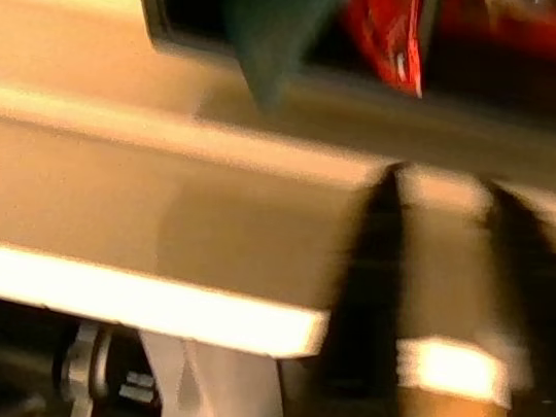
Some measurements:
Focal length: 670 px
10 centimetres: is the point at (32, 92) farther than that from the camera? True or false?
true
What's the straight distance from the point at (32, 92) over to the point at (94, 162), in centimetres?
~3.9 centimetres
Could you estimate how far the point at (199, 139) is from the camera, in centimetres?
~22.3 centimetres
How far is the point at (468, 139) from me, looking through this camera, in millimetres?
~226 millimetres
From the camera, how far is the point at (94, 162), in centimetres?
~21.7 centimetres
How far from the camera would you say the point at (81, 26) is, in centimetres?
~27.1 centimetres
